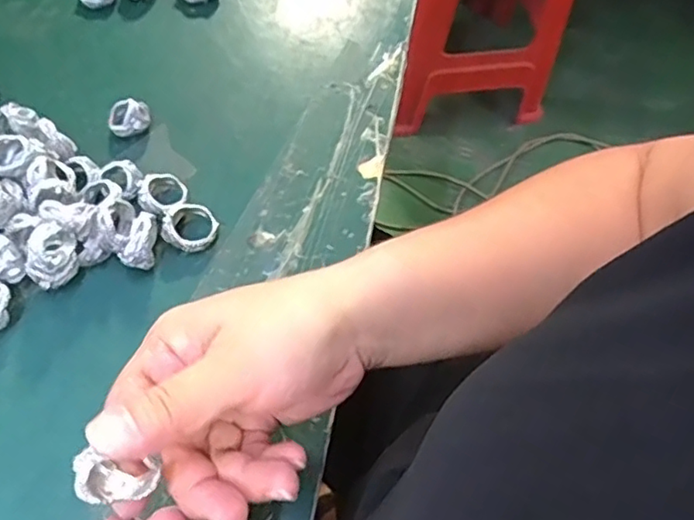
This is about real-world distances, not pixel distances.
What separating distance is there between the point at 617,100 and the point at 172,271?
4.895ft

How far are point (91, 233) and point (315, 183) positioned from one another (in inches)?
5.21

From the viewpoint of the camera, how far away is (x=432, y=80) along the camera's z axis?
1.212 m

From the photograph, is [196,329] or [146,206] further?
[146,206]

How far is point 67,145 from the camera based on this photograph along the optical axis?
13.55 inches

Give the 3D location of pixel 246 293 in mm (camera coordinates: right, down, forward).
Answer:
(-40, 14, 238)

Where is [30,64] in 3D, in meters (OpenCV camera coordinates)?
(-0.210, -0.129, 0.393)

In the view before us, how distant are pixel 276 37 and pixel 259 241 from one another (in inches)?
6.48

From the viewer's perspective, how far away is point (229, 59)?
1.348 ft

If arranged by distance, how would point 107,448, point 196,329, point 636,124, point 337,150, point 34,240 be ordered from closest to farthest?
1. point 107,448
2. point 196,329
3. point 34,240
4. point 337,150
5. point 636,124

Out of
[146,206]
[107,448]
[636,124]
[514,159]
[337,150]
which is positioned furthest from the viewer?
[636,124]

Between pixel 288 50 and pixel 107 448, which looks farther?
pixel 288 50

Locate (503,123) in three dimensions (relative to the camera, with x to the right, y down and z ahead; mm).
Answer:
(363, -317, 1382)

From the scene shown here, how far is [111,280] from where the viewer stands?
327 mm

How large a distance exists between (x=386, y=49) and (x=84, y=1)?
21.6 centimetres

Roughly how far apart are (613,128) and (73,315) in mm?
1538

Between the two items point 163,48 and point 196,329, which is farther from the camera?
point 163,48

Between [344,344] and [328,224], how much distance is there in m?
0.129

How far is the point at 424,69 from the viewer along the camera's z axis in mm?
1195

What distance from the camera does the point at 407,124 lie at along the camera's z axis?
1.272 meters

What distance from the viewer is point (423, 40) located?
1.143m

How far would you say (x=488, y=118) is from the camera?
136.9 cm

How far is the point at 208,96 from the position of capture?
1.292ft
